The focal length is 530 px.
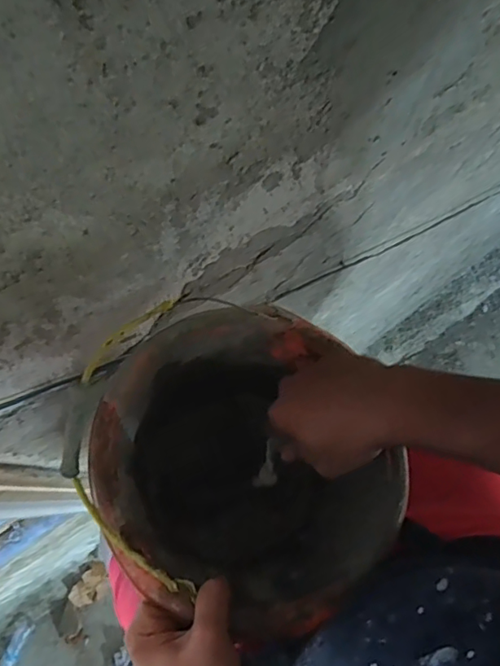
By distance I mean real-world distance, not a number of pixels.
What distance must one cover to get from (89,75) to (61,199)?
9.2 cm

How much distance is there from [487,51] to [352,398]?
17.45 inches

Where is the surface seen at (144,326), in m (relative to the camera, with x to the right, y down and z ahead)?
(-0.127, -0.008, 0.641)

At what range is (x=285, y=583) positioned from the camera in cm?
48.6

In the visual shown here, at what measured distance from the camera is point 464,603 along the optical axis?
1.170 ft

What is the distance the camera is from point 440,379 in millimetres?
381

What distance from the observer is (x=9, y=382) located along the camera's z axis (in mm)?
530

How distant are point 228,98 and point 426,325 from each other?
7.236ft

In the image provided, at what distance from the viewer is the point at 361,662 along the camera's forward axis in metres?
0.345

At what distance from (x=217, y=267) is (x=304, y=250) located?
0.619 ft

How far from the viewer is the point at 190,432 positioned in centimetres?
63.1

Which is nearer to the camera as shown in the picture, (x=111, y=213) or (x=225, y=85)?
(x=225, y=85)

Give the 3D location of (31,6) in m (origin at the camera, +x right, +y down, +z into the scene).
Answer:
(-0.096, -0.143, 0.234)

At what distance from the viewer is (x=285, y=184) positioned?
0.545 metres

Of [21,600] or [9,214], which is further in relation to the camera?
[21,600]

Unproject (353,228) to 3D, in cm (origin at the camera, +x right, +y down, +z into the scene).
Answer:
(16.0, -16.1, 81.7)

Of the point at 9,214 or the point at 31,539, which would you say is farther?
the point at 31,539

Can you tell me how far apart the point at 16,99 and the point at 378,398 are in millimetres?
303

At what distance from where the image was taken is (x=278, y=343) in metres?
0.550

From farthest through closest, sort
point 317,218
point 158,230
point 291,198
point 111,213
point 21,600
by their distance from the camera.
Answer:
point 21,600
point 317,218
point 291,198
point 158,230
point 111,213

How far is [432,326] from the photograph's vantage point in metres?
2.433

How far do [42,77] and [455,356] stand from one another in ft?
7.915

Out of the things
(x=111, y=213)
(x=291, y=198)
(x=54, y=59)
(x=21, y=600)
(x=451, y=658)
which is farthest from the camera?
(x=21, y=600)
